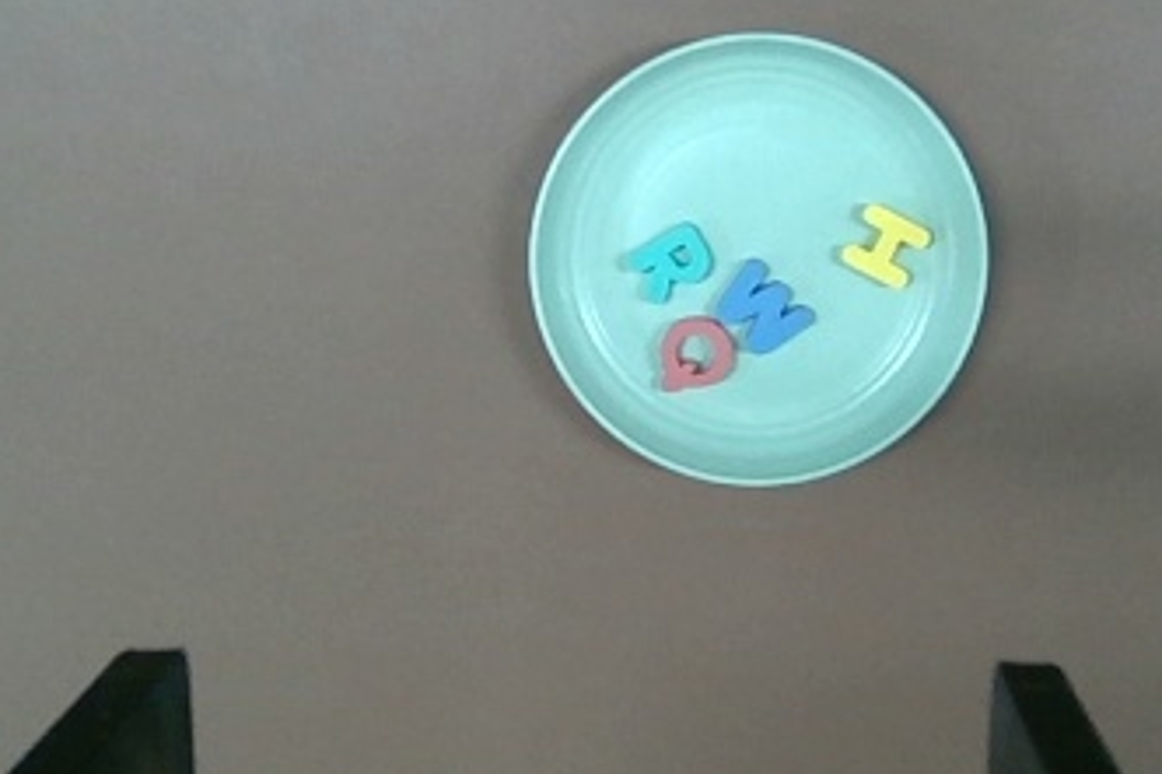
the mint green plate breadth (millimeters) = 200
